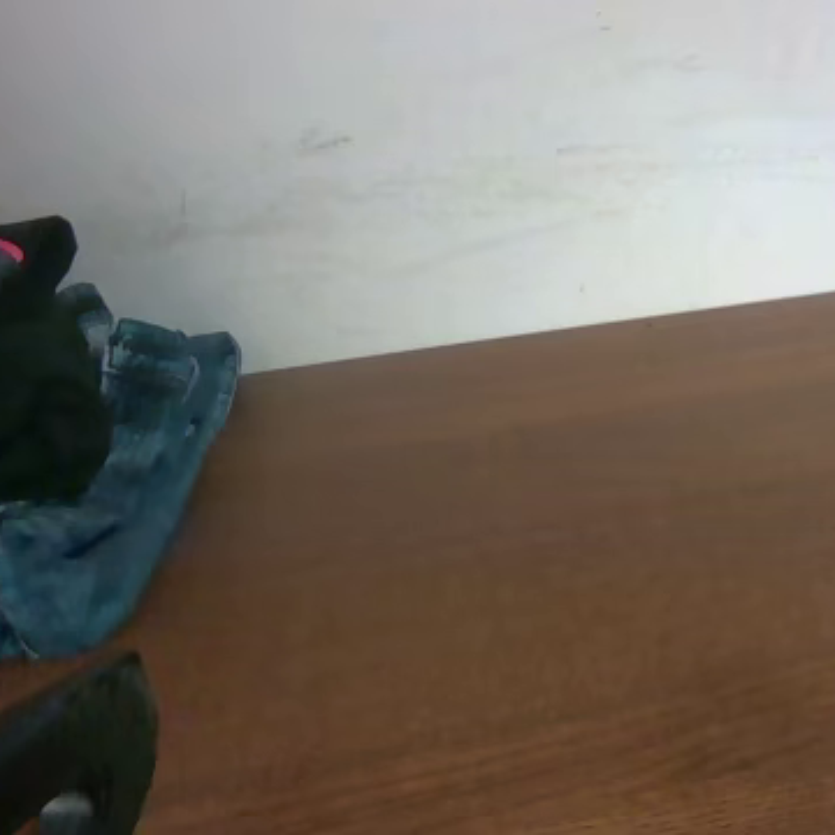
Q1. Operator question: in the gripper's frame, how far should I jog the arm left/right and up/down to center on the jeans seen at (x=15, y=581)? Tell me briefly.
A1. Go 22.7 cm to the left and 13.7 cm down.

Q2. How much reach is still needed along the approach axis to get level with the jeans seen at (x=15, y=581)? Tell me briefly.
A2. Estimated 19.6 cm.

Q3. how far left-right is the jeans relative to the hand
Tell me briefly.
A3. I'd say 22.7 cm to the left.

